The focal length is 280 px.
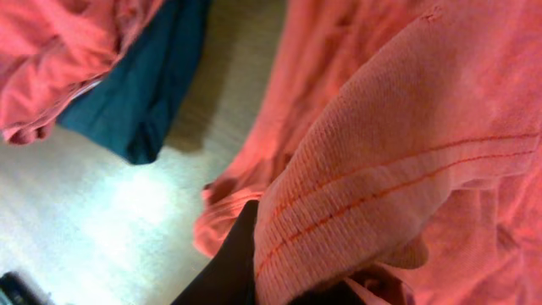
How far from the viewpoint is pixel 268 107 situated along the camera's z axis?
0.239 m

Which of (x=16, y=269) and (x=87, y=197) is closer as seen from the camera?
(x=87, y=197)

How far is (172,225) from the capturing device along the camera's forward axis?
0.283 meters

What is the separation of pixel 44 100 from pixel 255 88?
0.178 m

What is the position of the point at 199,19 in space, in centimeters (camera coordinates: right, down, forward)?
(-6.1, -11.8, 24.3)

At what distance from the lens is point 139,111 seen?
23.1cm

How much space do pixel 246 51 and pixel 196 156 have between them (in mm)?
109

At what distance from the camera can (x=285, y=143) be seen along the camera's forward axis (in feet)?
0.773

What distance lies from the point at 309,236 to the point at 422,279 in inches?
6.73

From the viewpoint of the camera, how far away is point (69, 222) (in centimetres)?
33.8

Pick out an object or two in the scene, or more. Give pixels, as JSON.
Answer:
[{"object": "red-orange shirt", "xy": [398, 152]}]

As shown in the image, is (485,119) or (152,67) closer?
(485,119)

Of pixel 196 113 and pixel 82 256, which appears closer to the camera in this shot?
pixel 196 113

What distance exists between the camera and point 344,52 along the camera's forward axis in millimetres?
208

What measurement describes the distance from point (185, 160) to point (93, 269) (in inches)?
7.56

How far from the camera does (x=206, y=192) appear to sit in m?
0.245

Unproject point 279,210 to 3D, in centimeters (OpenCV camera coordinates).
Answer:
(0.3, 1.5, 7.0)

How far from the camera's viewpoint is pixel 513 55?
15.6 centimetres
